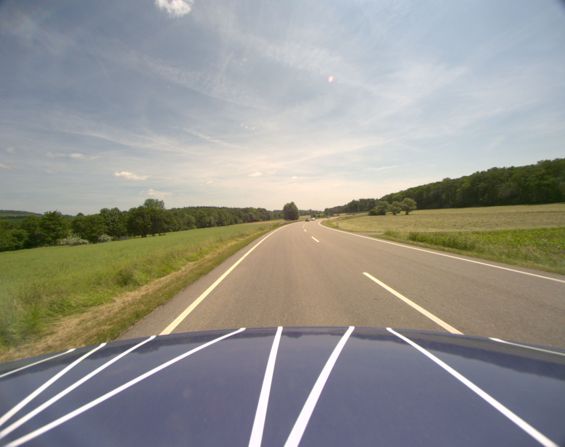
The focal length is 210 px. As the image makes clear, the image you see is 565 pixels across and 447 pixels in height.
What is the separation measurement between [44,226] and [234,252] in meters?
103

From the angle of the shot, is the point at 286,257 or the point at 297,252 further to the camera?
the point at 297,252

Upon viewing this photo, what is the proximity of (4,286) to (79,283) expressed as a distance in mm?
2848

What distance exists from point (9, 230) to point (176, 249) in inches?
3801

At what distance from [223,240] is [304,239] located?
659cm

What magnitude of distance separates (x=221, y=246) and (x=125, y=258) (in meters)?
5.77

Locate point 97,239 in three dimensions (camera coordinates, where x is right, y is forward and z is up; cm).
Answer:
(-5901, 6718, -521)

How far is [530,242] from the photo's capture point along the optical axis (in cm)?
1371

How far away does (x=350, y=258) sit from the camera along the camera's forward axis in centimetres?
868

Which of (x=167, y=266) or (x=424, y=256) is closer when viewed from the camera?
(x=167, y=266)

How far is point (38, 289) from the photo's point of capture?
19.9 feet

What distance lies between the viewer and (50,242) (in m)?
72.3

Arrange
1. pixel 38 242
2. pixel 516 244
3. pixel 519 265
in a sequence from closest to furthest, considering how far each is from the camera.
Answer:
pixel 519 265, pixel 516 244, pixel 38 242

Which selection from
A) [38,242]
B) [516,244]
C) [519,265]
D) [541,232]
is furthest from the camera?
[38,242]

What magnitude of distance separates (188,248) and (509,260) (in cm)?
1747

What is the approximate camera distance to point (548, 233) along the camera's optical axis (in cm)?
1790

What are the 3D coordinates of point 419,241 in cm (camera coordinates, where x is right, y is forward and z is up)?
(852, 1324, -113)

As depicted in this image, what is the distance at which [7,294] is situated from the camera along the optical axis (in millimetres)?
6597

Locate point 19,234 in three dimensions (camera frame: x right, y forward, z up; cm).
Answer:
(-8667, 6912, -368)

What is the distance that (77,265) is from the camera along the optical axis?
35.4ft

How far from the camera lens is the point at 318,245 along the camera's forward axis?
503 inches

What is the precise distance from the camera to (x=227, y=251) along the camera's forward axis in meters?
11.6

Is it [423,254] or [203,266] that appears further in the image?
[423,254]
